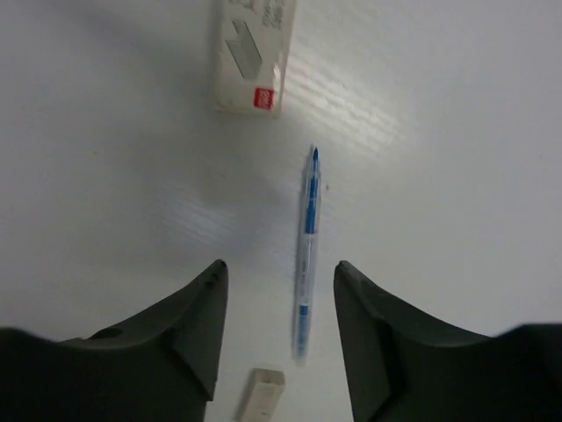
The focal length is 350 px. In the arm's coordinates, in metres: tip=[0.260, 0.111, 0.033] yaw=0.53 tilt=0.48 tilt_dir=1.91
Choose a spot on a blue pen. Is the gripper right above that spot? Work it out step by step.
Blue pen: pixel (306, 238)
Going straight down, the gripper lands at: (272, 224)
Offset right in the image ≈ 0.019 m
Offset up in the image ≈ -0.009 m
Image right, in the arm's axes = (cos(yaw), sin(yaw)) = (cos(0.53), sin(0.53)) = (0.863, 0.506)
Image up, in the arm's axes = (-sin(yaw), cos(yaw)) = (-0.506, 0.863)
Move = offset right · image right + offset up · image up = 0.019 · (0.863, 0.506) + (-0.009) · (-0.506, 0.863) = (0.021, 0.002) m
Goal = tip + move = (0.260, 0.111) + (0.021, 0.002) = (0.281, 0.113) m
Length of the move = √(0.021² + 0.002²) = 0.021 m
Lined up (within 0.02 m)? 0.021 ≥ 0.02, so no
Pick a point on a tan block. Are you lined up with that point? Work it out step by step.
Tan block: pixel (261, 394)
Going straight down, the gripper lands at: (272, 224)
Offset right in the image ≈ -0.010 m
Offset up in the image ≈ -0.126 m
Image right, in the arm's axes = (cos(yaw), sin(yaw)) = (cos(0.53), sin(0.53)) = (0.863, 0.506)
Image up, in the arm's axes = (-sin(yaw), cos(yaw)) = (-0.506, 0.863)
Move = offset right · image right + offset up · image up = -0.010 · (0.863, 0.506) + (-0.126) · (-0.506, 0.863) = (0.055, -0.114) m
Goal = tip + move = (0.260, 0.111) + (0.055, -0.114) = (0.315, -0.003) m
Length of the move = √(0.055² + (-0.114)²) = 0.127 m
Lined up (within 0.02 m)? 0.127 ≥ 0.02, so no
